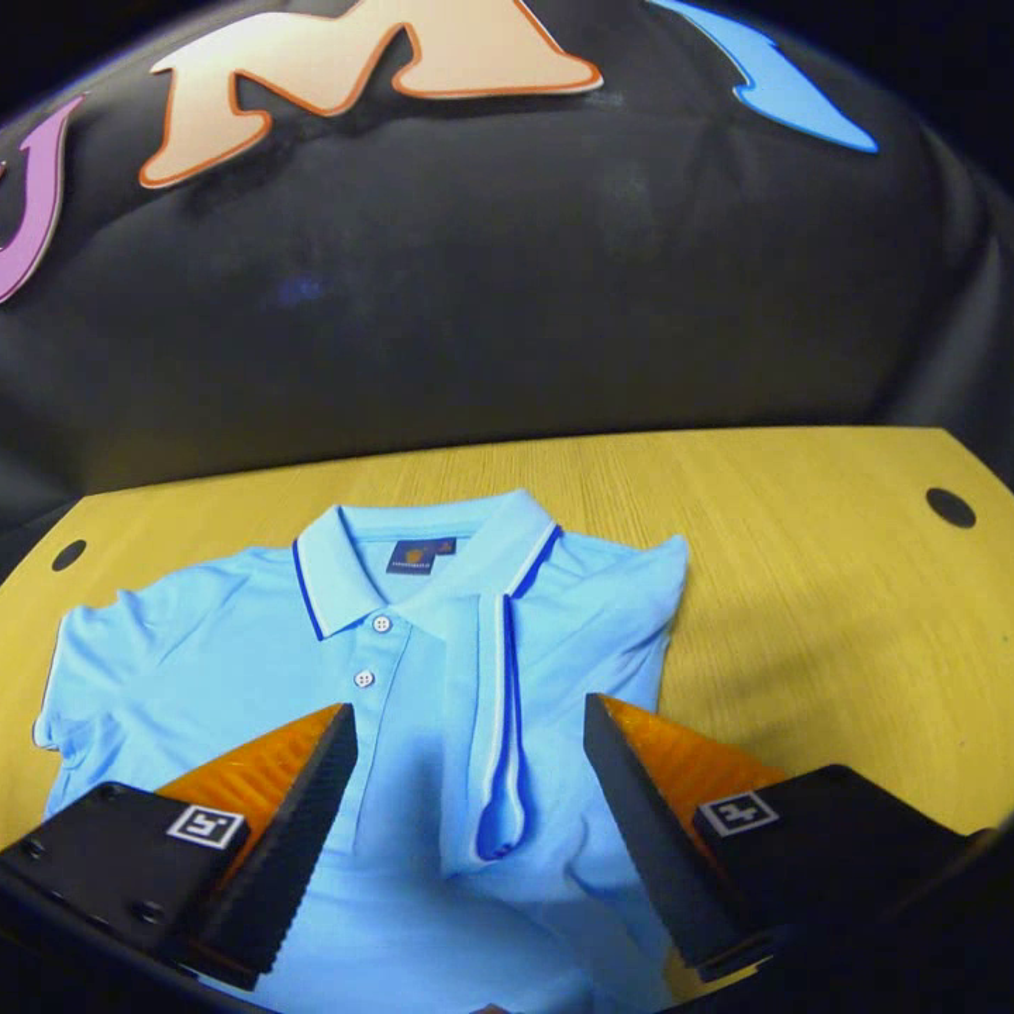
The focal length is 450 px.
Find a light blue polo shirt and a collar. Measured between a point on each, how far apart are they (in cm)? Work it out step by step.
Light blue polo shirt: at (447, 614), depth ≈ 22.4 cm
Collar: at (503, 526), depth ≈ 26.9 cm
Gap across the image ≈ 6.0 cm
Depth gap = 26.9 − 22.4 = 4.5 cm
Distance = √(gap across the image² + depth gap²) = √(6.0² + 4.5²) = 7.5 cm
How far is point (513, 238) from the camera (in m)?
0.244
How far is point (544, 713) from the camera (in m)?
0.169
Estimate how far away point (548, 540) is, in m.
0.257
